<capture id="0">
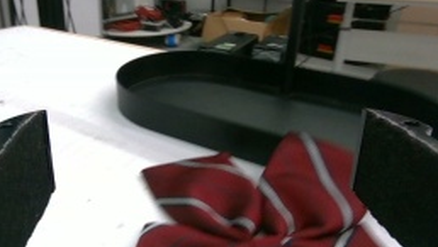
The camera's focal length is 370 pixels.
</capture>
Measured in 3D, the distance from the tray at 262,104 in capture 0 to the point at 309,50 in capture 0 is 253 cm.
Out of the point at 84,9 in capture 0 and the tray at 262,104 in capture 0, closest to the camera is the tray at 262,104 in capture 0.
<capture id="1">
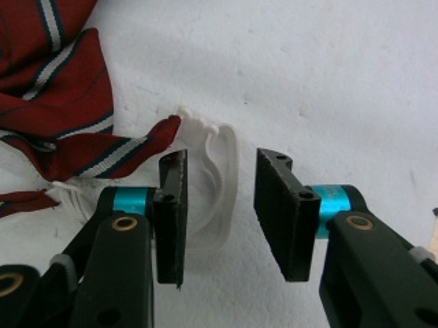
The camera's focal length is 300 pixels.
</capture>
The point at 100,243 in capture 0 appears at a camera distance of 19 cm.
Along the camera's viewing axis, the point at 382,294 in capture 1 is 5 cm out.
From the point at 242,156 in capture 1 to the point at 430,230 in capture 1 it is 8 cm.
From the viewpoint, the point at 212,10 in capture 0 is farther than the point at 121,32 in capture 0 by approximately 57 cm.
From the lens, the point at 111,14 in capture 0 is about 281 cm away.
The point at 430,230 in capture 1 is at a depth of 12 cm.
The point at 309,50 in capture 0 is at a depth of 278 cm.
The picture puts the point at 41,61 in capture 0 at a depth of 47 cm.
